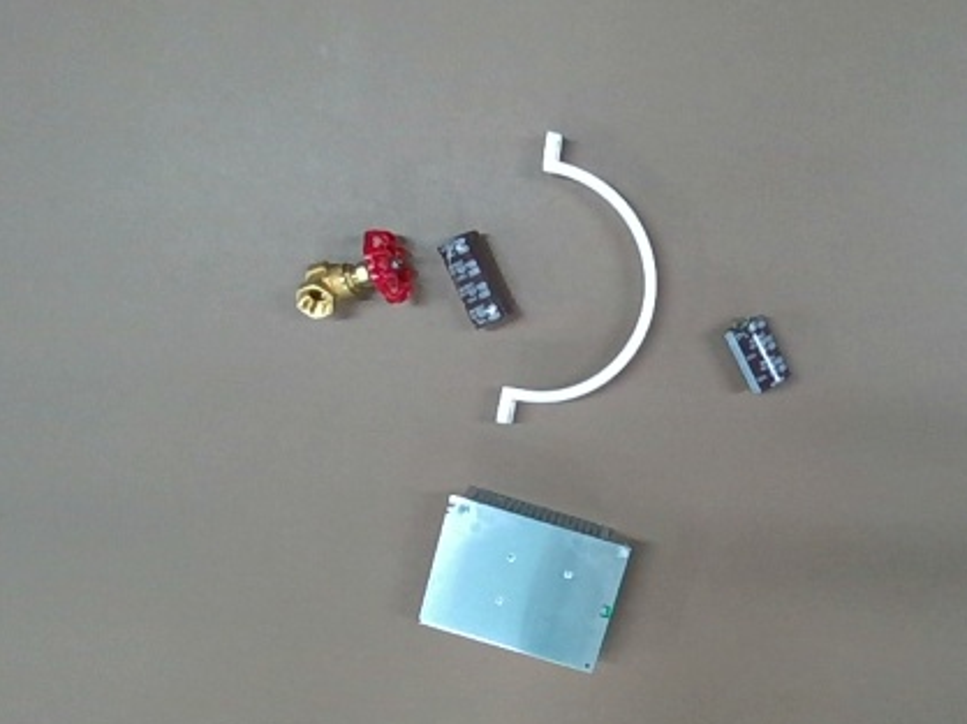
the metal box at (526,577) / the red valve at (387,255) distance (cm)	23.8
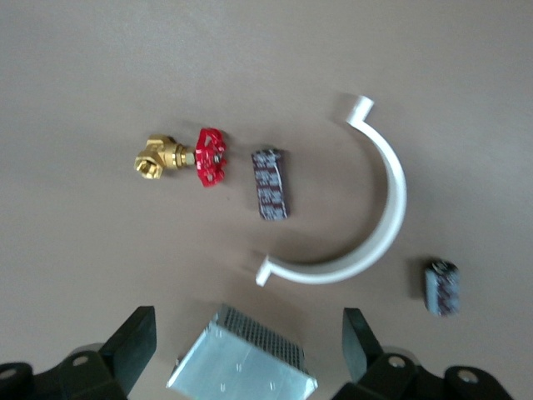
the red valve at (210,146) / the electrolytic capacitor at (441,272) distance (cm)	24.7
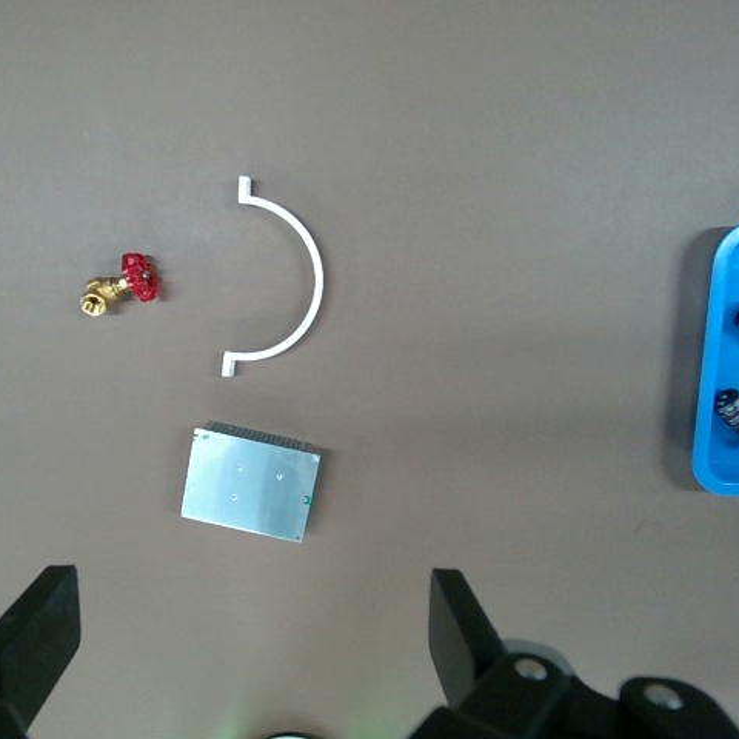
the metal box at (250,478) / the small dark component at (733,408) distance (cm)	47.2
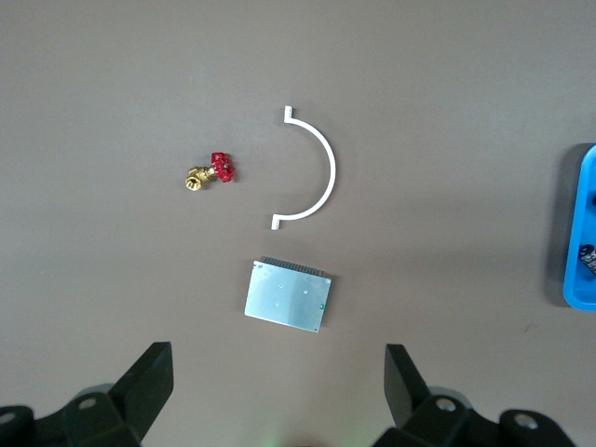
the metal box at (289,292) / the red valve at (220,162) distance (cm)	23.9
